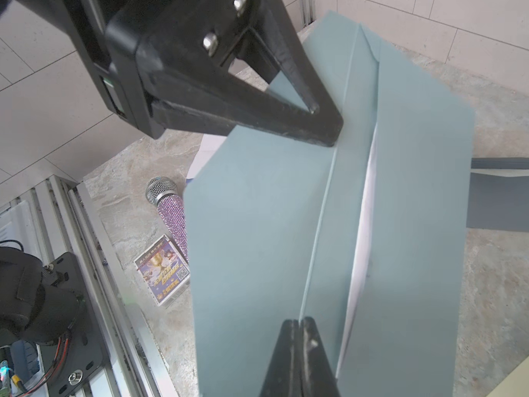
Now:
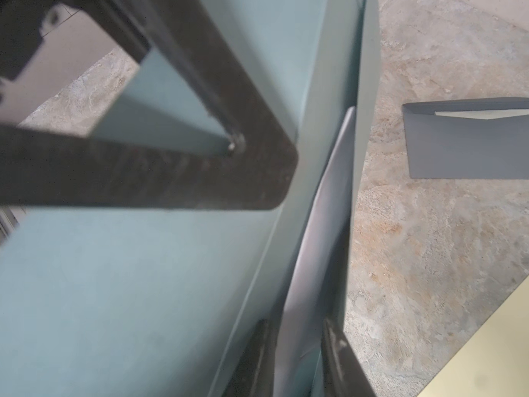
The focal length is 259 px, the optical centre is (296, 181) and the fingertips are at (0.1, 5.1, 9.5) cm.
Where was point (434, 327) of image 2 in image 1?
[458, 370]
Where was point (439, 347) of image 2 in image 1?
[464, 391]
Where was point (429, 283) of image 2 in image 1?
[453, 325]
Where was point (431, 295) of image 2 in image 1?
[455, 337]
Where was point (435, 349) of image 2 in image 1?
[459, 393]
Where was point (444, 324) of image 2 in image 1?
[469, 367]
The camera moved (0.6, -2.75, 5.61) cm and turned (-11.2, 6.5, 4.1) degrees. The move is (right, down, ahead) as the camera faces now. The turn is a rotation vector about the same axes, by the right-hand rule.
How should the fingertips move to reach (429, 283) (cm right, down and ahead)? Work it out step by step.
Match in image 1: (453, 325)
Lens distortion: small, but non-square pixels can throw off triangulation
Depth ≈ 30.0 cm
Right of the camera ≈ 15.4 cm
Down from the camera ≈ 11.0 cm
Offset = (right, down, depth) - fingertips = (15.4, 11.0, 30.0) - (0.1, 5.1, 9.5) = (15.3, 5.9, 20.5) cm
Would closing now pinch that exact spot? no
